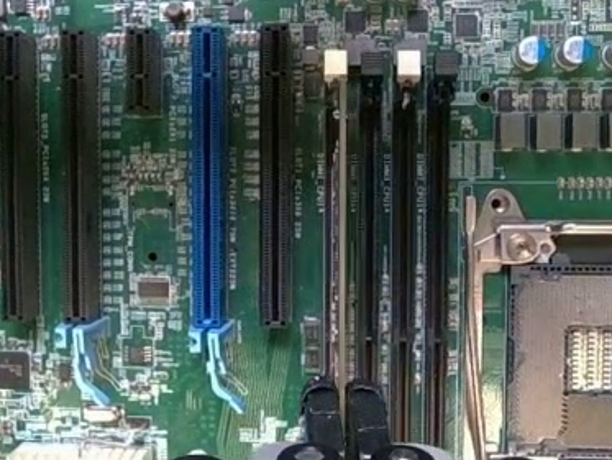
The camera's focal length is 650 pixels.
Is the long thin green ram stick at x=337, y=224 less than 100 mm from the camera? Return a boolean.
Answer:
false
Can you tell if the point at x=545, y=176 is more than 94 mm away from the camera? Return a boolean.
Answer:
true
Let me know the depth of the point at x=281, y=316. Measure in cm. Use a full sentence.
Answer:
The depth of the point at x=281, y=316 is 19.7 cm.
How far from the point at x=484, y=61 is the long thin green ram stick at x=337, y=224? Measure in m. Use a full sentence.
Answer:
The real-world distance between the long thin green ram stick at x=337, y=224 and the point at x=484, y=61 is approximately 0.066 m.
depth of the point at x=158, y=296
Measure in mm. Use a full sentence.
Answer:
In this image, the depth of the point at x=158, y=296 is roughly 205 mm.
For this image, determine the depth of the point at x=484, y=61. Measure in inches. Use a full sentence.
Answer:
The distance between the lens and the point at x=484, y=61 is 7.7 in.
